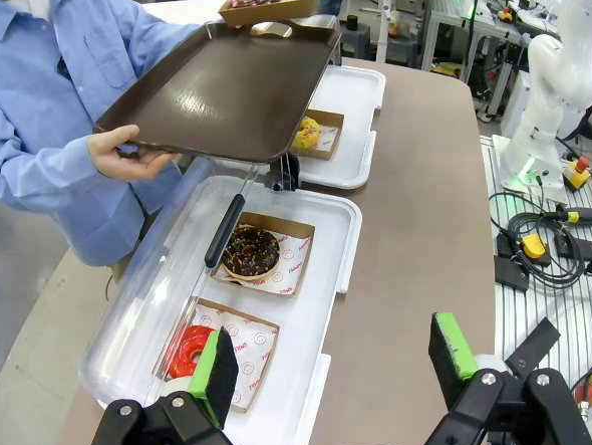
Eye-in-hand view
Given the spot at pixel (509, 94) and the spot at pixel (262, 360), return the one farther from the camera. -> The spot at pixel (509, 94)
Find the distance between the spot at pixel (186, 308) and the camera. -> 50.7 cm
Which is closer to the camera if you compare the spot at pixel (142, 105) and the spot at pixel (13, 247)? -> The spot at pixel (142, 105)
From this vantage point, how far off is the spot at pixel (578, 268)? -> 68.9 cm
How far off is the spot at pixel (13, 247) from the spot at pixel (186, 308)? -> 187.3 cm
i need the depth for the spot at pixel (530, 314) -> 65.9 cm
